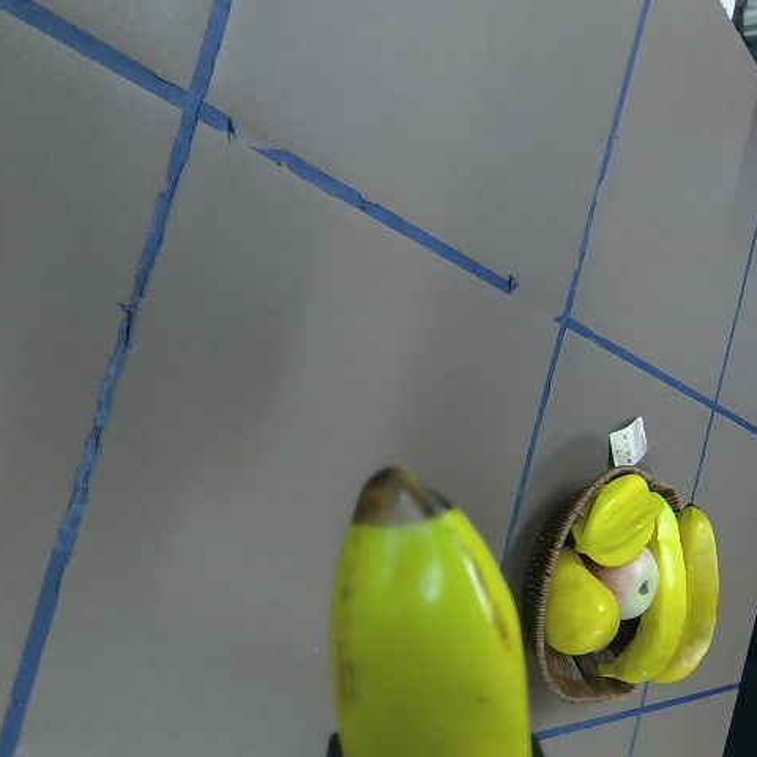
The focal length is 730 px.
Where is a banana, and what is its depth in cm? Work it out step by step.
Location: (429, 658)
Opposite edges: (331, 622), (515, 608)
Span in pixels = √((515 - 331)² + (622 - 608)²) = 185 px
Real span ≈ 3.2 cm
Distance = focal length · real span / span in pixels = 730 · 3.2 / 185 = 12.6 cm
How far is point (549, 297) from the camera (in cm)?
63.6
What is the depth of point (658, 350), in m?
0.804
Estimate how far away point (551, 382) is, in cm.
65.8
